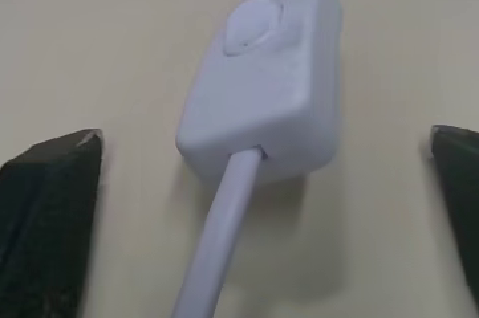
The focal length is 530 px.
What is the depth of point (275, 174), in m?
0.086
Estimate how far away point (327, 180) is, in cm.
10.4
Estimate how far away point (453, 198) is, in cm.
9.5
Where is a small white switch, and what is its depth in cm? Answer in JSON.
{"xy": [256, 16], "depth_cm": 10.1}
